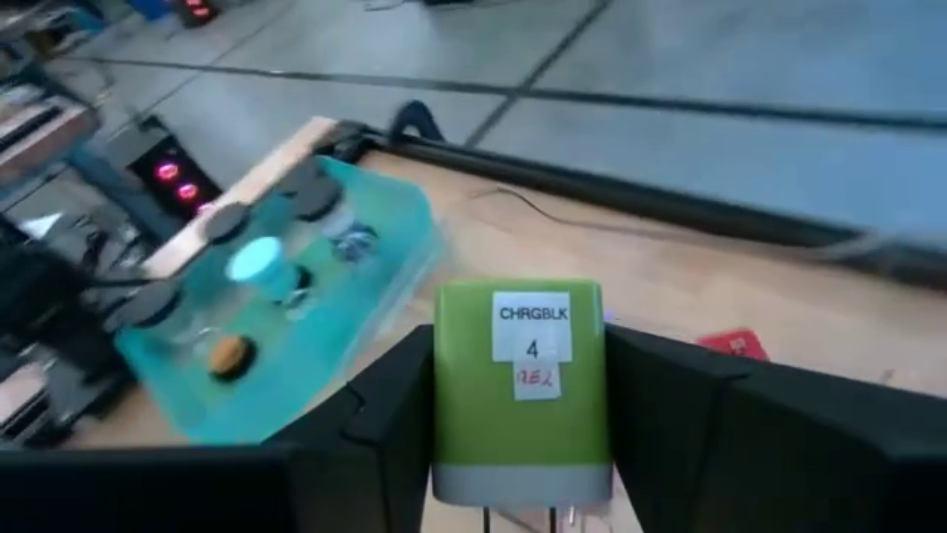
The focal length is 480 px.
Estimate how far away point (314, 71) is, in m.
3.416
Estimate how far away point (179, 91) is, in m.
4.368
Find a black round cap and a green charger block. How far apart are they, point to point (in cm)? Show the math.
Black round cap: pixel (225, 224), depth: about 41.8 cm
Green charger block: pixel (521, 412), depth: about 8.5 cm
Offset across the image: about 23.2 cm
Depth offset = 41.8 - 8.5 = 33.3 cm
Straight-line distance = sqrt(offset across the image^2 + depth offset^2) = sqrt(23.2^2 + 33.3^2) = 40.6 cm
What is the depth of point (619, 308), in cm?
34.3
